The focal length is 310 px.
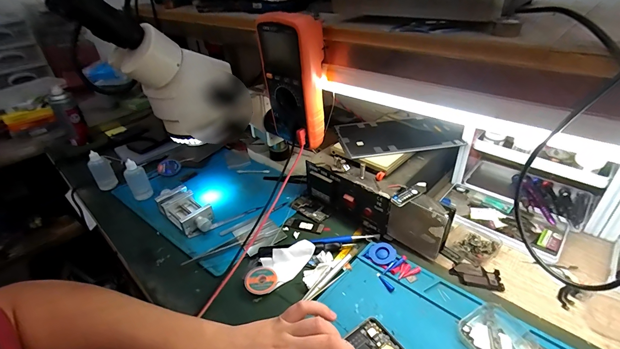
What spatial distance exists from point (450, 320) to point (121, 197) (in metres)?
0.618

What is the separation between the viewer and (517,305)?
1.253 feet

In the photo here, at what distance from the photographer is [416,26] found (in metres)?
0.330

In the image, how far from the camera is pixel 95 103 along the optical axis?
91.6 cm

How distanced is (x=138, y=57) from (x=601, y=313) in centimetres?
64.2

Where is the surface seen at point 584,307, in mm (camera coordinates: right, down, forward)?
(336, 163, 374)

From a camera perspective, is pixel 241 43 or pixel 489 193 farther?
pixel 241 43

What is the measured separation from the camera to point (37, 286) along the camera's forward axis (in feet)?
1.101

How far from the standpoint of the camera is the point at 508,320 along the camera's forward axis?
1.162 ft

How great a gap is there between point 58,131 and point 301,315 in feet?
2.611

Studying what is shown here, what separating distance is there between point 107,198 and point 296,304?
0.512 meters

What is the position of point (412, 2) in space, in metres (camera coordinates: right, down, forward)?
(0.108, -0.181, 0.321)

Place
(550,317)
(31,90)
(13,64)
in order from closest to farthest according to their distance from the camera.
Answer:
(550,317) → (31,90) → (13,64)

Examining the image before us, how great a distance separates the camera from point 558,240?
1.497 feet

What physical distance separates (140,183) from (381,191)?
44.6 centimetres

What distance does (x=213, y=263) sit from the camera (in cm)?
45.6

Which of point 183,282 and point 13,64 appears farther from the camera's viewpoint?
point 13,64

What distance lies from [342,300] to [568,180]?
37.8cm

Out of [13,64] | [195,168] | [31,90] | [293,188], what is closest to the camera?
[293,188]

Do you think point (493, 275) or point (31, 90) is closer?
point (493, 275)

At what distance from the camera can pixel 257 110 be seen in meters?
0.560

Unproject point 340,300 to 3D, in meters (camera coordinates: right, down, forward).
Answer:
(0.040, 0.164, 0.396)

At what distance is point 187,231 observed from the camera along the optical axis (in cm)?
49.8
